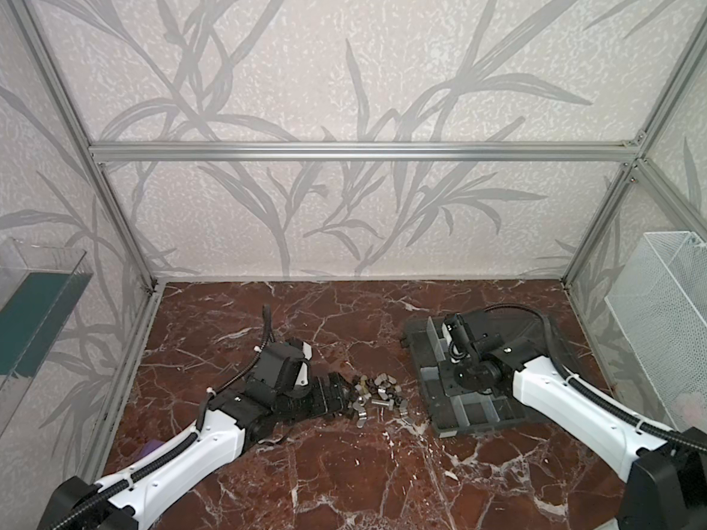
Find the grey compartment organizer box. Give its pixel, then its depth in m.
(454, 407), 0.984 m
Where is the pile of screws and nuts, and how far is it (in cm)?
(382, 392), 100.1 cm
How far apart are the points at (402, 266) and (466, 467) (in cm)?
58.0
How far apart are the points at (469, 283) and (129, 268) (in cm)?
93.5
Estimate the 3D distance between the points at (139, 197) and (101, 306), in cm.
27.8
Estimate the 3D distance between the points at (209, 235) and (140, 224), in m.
0.171
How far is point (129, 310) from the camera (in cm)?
120.1
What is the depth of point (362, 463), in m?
0.908
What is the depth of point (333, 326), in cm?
114.4
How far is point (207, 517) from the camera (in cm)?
84.0
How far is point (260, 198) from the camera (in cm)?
109.0
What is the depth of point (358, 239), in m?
1.187
